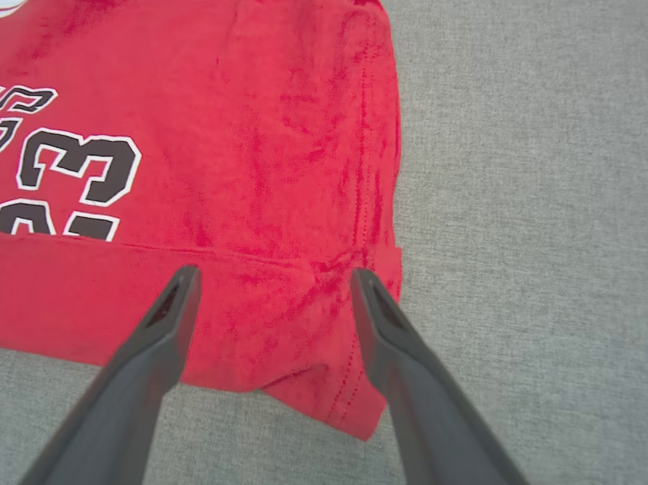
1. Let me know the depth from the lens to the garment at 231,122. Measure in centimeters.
Looks like 20.9 centimeters.
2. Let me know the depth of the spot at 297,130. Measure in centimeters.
Looks like 20.3 centimeters.
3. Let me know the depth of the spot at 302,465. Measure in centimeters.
Looks like 16.1 centimeters.
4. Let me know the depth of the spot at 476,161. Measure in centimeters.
Looks like 20.5 centimeters.
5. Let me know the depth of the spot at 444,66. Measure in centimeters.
Looks like 22.8 centimeters.
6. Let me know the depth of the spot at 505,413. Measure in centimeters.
Looks like 16.7 centimeters.
